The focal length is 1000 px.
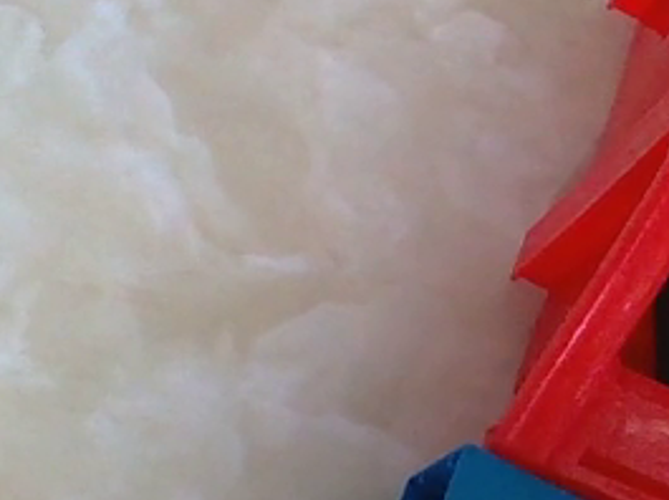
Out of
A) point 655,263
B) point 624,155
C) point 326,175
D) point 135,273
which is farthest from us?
point 326,175

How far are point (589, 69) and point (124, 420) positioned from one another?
0.500ft

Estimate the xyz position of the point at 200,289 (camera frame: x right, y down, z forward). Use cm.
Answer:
(-2.8, 0.8, 21.0)

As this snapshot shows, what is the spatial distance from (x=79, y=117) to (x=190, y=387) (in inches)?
2.52

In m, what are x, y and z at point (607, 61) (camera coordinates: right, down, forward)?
(0.073, -0.050, 0.267)

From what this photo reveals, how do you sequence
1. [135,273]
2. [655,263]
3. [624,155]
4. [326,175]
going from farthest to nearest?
[326,175], [135,273], [624,155], [655,263]

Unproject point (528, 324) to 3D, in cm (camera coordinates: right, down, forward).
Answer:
(4.5, 1.7, 22.8)

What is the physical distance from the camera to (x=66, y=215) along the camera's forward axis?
0.209m

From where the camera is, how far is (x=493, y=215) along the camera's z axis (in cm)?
23.8

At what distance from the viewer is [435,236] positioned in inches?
9.08

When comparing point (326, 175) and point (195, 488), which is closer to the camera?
point (195, 488)

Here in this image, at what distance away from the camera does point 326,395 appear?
8.18 inches

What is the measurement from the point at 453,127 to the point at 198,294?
7.8cm

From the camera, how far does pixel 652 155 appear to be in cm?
17.3

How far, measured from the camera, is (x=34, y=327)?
198mm

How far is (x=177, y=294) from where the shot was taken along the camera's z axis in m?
0.208

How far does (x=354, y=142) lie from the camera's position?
0.235 m

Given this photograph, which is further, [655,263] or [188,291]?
[188,291]

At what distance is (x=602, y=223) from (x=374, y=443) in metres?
0.065

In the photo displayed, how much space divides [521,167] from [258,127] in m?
0.065

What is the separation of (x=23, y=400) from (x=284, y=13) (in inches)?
4.37

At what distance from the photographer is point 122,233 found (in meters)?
0.211

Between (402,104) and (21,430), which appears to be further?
(402,104)
